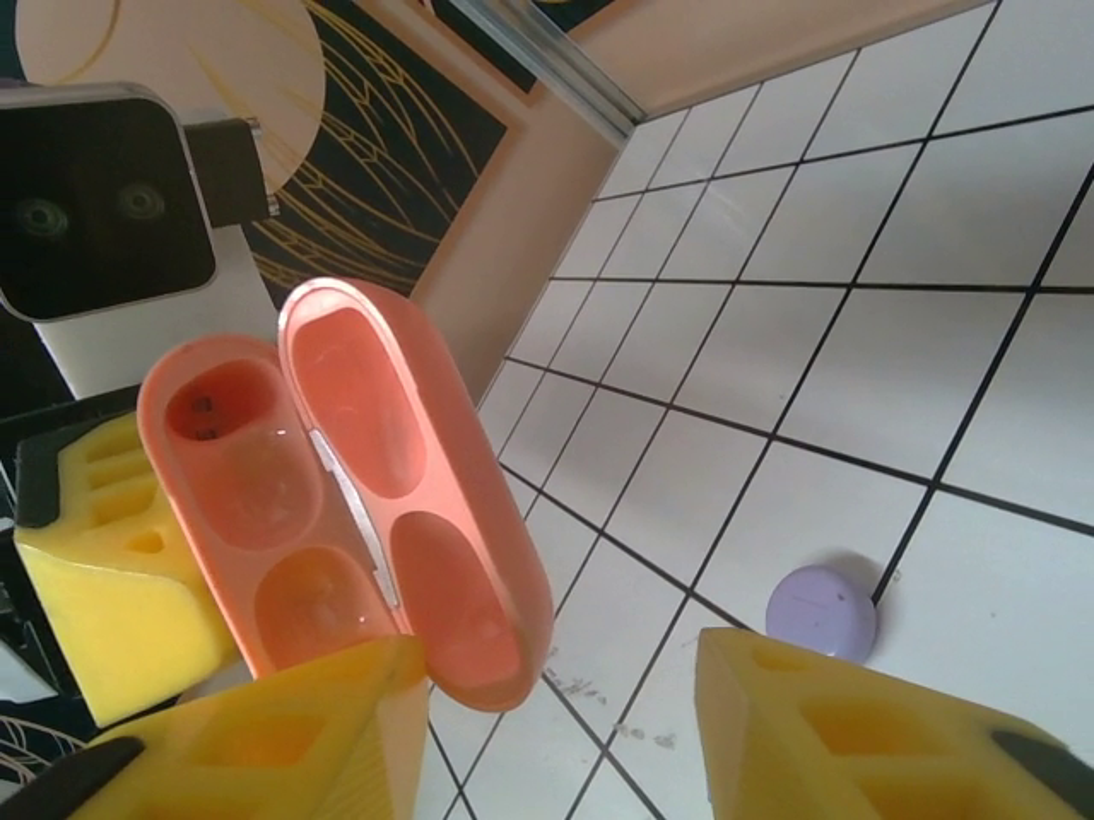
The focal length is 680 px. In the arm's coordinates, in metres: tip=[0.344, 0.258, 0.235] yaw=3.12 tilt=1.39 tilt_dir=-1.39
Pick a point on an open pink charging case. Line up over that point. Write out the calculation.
Open pink charging case: pixel (342, 496)
Spot straight below the gripper: (561, 666)
Error right in the image: about -0.010 m
Error up in the image: about 0.019 m
Image right, in the arm's axes = (cos(yaw), sin(yaw)) = (cos(3.12), sin(3.12)) = (-1.000, 0.022)
Image up, in the arm's axes = (-sin(yaw), cos(yaw)) = (-0.022, -1.000)
Move = error right * image right + error up * image up = -0.010 * (-1.000, 0.022) + 0.019 * (-0.022, -1.000) = (0.010, -0.019) m
New position = tip + move = (0.344, 0.258) + (0.010, -0.019) = (0.354, 0.239) m
Distance to move = sqrt(0.010^2 + (-0.019)^2) = 0.021 m
Lined up before the move (within 0.02 m)? 0.021 >= 0.02, so no
